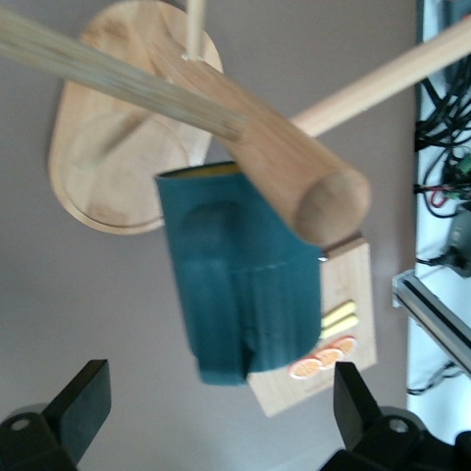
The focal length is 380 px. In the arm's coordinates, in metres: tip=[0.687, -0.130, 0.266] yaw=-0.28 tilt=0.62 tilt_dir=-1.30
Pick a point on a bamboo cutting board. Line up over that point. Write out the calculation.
Bamboo cutting board: pixel (110, 146)
Spot straight below the gripper: (221, 383)
Gap right in the picture ≈ -0.021 m
Gap up in the picture ≈ 0.020 m
Picture right, in the arm's axes = (cos(yaw), sin(yaw)) = (cos(-0.28), sin(-0.28)) = (0.961, -0.276)
Picture up, in the arm's axes = (-sin(yaw), cos(yaw)) = (0.276, 0.961)
Move = gap right · picture right + gap up · picture up = -0.021 · (0.961, -0.276) + 0.020 · (0.276, 0.961) = (-0.015, 0.025) m
Goal = tip + move = (0.687, -0.130) + (-0.015, 0.025) = (0.672, -0.105) m
Length of the move = √((-0.015)² + 0.025²) = 0.029 m
Lined up to begin with (within 0.02 m)? 0.029 ≥ 0.02, so no
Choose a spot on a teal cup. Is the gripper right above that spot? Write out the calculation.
Teal cup: pixel (247, 275)
Spot straight below the gripper: (221, 383)
Gap right in the picture ≈ 0.016 m
Gap up in the picture ≈ 0.048 m
Picture right, in the arm's axes = (cos(yaw), sin(yaw)) = (cos(-0.28), sin(-0.28)) = (0.961, -0.276)
Picture up, in the arm's axes = (-sin(yaw), cos(yaw)) = (0.276, 0.961)
Move = gap right · picture right + gap up · picture up = 0.016 · (0.961, -0.276) + 0.048 · (0.276, 0.961) = (0.029, 0.042) m
Goal = tip + move = (0.687, -0.130) + (0.029, 0.042) = (0.716, -0.088) m
Length of the move = √(0.029² + 0.042²) = 0.051 m
Lined up (within 0.02 m)? 0.051 ≥ 0.02, so no
